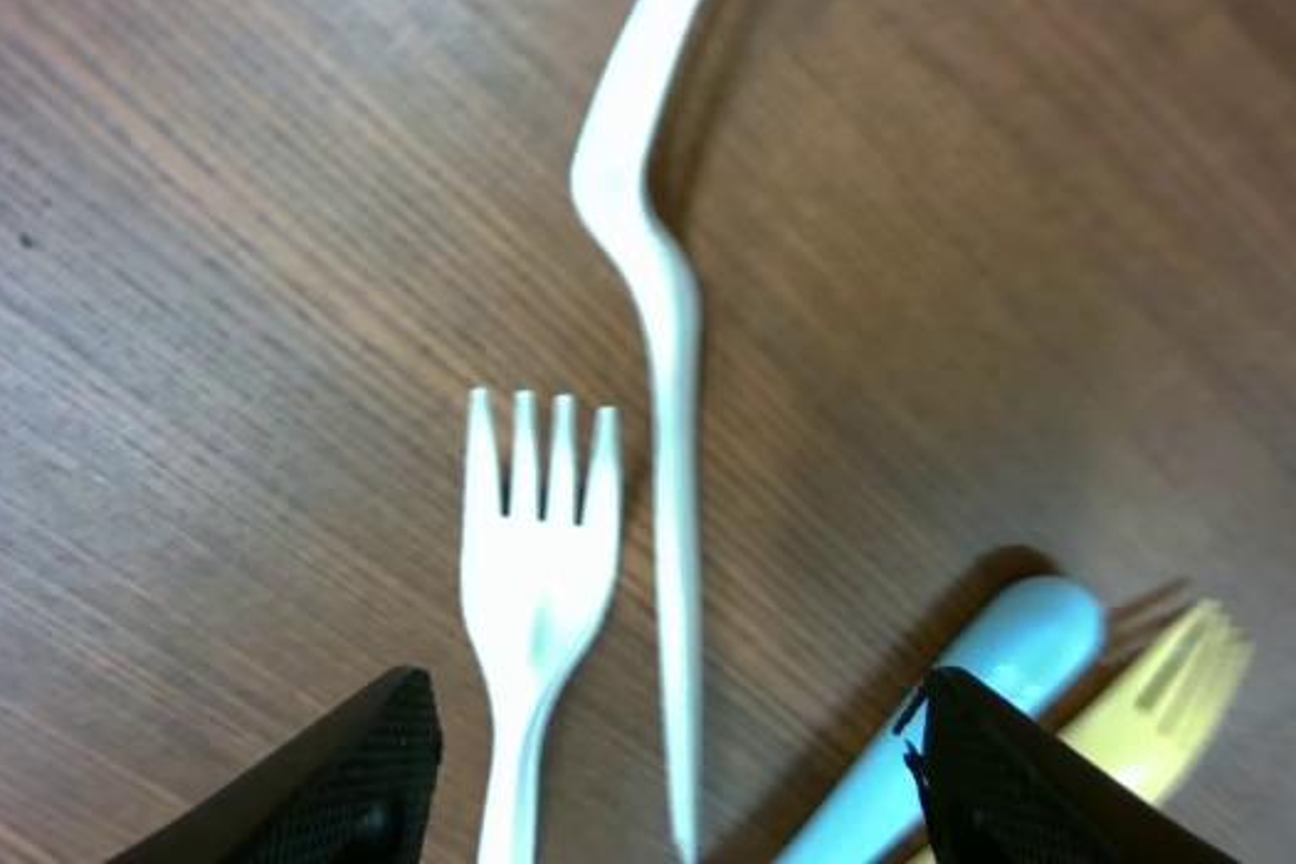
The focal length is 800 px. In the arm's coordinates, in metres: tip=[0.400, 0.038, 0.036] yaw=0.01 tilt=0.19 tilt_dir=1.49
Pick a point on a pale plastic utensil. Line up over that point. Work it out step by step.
Pale plastic utensil: at (539, 554)
Where the gripper would land: (675, 538)
Offset right in the image ≈ -0.024 m
Offset up in the image ≈ -0.002 m
Image right, in the arm's axes = (cos(yaw), sin(yaw)) = (cos(0.01), sin(0.01)) = (1.000, 0.010)
Image up, in the arm's axes = (-sin(yaw), cos(yaw)) = (-0.010, 1.000)
Move = offset right × image right + offset up × image up = -0.024 × (1.000, 0.010) + (-0.002) × (-0.010, 1.000) = (-0.024, -0.002) m
Target = tip + move = (0.400, 0.038) + (-0.024, -0.002) = (0.376, 0.036) m
Distance to move = √((-0.024)² + (-0.002)²) = 0.024 m
Lined up already (within 0.02 m)? 0.024 ≥ 0.02, so no
